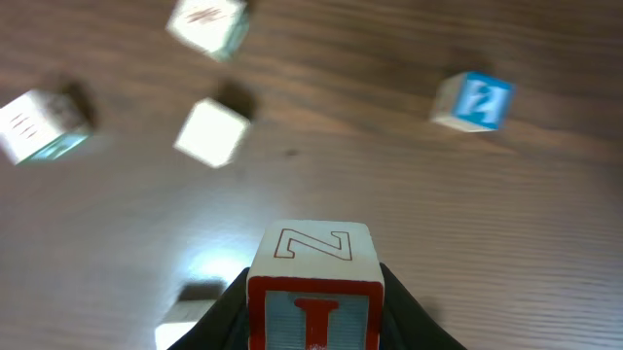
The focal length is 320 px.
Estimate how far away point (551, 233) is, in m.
0.235
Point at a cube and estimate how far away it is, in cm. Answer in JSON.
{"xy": [44, 126], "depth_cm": 18.2}
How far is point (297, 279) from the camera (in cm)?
6.8
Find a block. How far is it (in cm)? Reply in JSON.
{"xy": [314, 277], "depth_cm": 6.9}
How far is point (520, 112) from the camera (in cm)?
22.6
